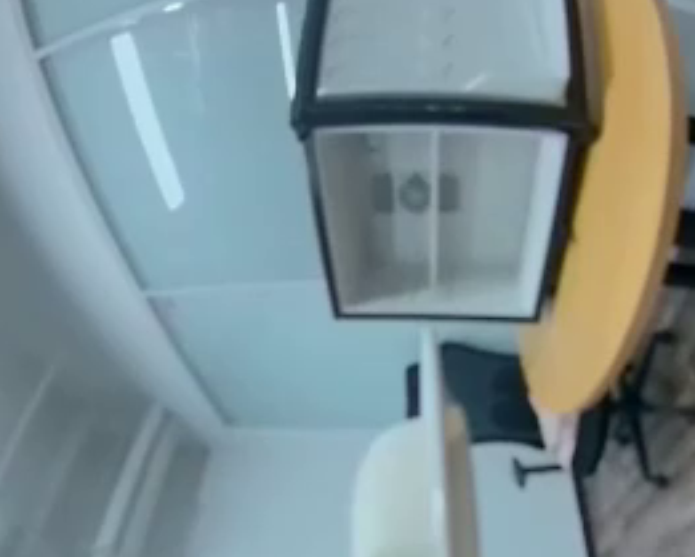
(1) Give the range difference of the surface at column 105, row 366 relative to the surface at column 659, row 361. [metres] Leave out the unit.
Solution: 1.00
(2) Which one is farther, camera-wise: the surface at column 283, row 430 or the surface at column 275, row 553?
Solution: surface at column 283, row 430
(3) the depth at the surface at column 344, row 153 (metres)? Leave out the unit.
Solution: 0.84
